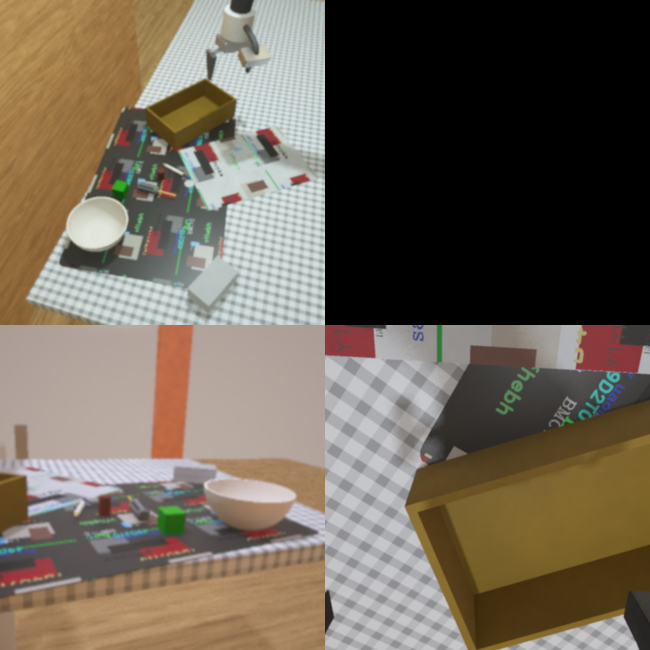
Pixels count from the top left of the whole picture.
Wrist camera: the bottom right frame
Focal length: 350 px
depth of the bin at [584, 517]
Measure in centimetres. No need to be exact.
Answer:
29
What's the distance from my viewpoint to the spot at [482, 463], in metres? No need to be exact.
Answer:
0.24
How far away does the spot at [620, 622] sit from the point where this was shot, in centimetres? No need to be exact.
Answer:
35
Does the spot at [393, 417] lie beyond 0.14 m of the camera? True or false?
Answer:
True.
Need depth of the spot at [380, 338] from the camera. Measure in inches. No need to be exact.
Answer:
9
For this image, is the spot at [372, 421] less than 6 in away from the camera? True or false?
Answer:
False.
